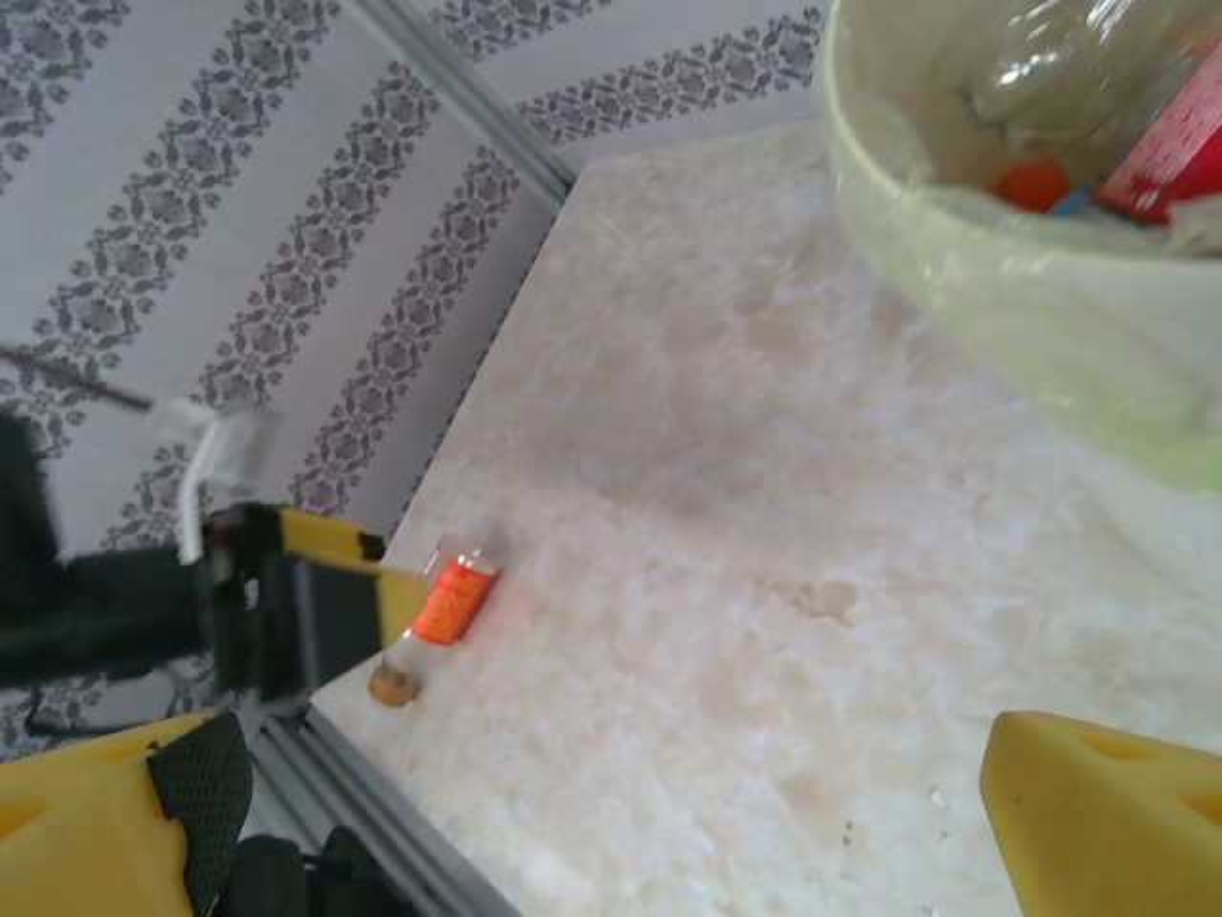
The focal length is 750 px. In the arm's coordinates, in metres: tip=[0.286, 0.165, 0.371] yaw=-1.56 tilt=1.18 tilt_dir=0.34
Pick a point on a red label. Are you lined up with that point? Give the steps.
Red label: pixel (1173, 163)
Going straight down, the gripper lands: below the picture
Error right in the picture ≈ 0.104 m
Error up in the picture ≈ 0.146 m
Picture right, in the arm's axes = (cos(yaw), sin(yaw)) = (cos(-1.56), sin(-1.56)) = (0.011, -1.000)
Picture up, in the arm's axes = (-sin(yaw), cos(yaw)) = (1.000, 0.011)
Move = error right × picture right + error up × picture up = 0.104 × (0.011, -1.000) + 0.146 × (1.000, 0.011) = (0.147, -0.102) m
Target = tip + move = (0.286, 0.165) + (0.147, -0.102) = (0.433, 0.063) m
Distance to move = √(0.147² + (-0.102)²) = 0.179 m
Lined up (within 0.02 m)? 0.179 ≥ 0.02, so no
